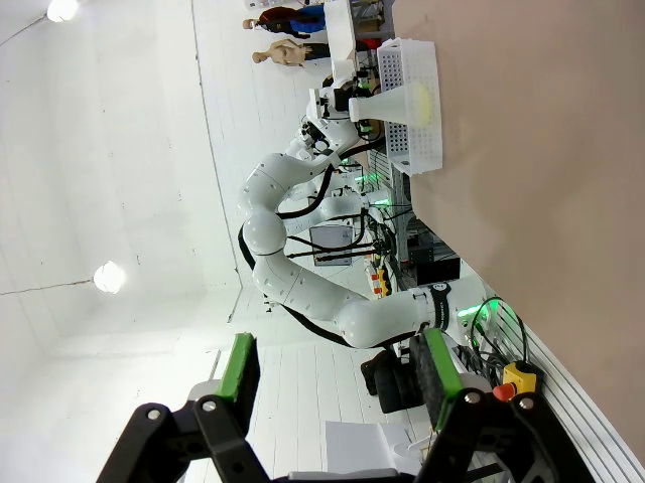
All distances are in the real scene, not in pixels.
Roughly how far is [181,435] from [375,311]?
0.792 meters

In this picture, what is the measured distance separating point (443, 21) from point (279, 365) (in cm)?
310.0

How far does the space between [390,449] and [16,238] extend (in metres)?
4.739

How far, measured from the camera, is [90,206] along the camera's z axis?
428.5 cm

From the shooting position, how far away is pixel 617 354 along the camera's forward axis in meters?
0.275

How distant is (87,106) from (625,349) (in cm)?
536.6

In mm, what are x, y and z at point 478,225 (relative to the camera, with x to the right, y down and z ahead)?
(272, -37, 609)

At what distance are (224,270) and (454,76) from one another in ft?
15.344

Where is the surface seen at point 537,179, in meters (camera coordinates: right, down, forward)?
(0.270, -0.086, 0.404)

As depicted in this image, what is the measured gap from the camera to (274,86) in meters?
4.229

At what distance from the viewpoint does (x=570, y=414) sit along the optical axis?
52.1cm

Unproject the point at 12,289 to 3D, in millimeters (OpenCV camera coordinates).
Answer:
(-3856, 523, 3260)

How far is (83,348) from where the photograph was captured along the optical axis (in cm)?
367.2

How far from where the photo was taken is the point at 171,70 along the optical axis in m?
3.932

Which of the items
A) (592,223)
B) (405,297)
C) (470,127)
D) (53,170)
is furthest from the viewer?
(53,170)

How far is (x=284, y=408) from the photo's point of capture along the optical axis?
267.8 cm

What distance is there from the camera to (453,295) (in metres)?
0.888

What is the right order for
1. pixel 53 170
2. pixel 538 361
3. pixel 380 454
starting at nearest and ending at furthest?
pixel 538 361 < pixel 380 454 < pixel 53 170

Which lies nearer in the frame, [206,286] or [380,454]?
[380,454]

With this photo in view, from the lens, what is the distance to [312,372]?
3.093 meters

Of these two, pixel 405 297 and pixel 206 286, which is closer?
pixel 405 297

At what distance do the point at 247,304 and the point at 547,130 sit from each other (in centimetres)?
442.6

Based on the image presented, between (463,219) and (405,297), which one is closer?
(463,219)
